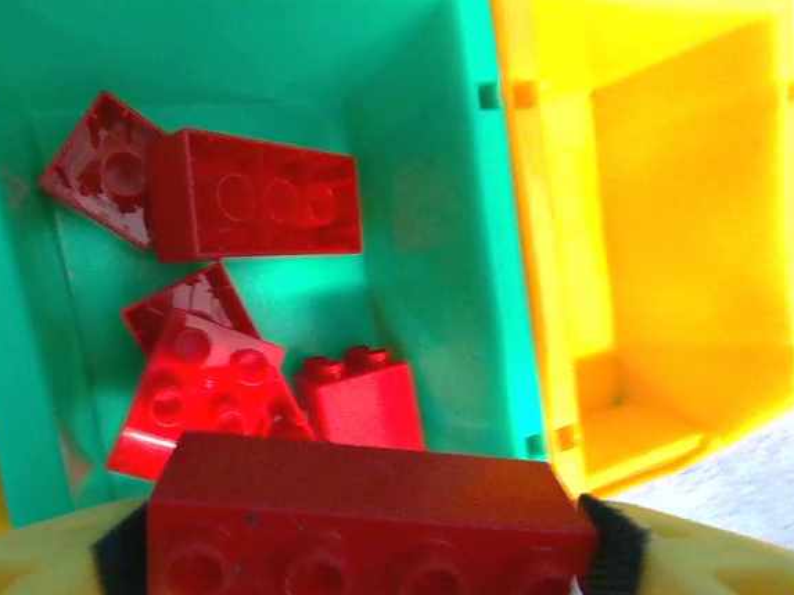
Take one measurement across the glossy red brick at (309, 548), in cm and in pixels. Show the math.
Actual span ≈ 6.6 cm
Opposite edges: (148, 548), (592, 548)
Apparent span = 592 − 148 = 444 px
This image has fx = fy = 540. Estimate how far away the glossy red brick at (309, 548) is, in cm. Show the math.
Depth = focal length × actual span / apparent span = 540 × 6.6 / 444 = 8.0 cm
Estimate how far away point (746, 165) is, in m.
0.186
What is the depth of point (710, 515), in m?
0.290
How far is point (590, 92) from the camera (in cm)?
23.1
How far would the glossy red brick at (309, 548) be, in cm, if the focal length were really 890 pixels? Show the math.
Depth = focal length × actual span / apparent span = 890 × 6.6 / 444 = 13.2 cm
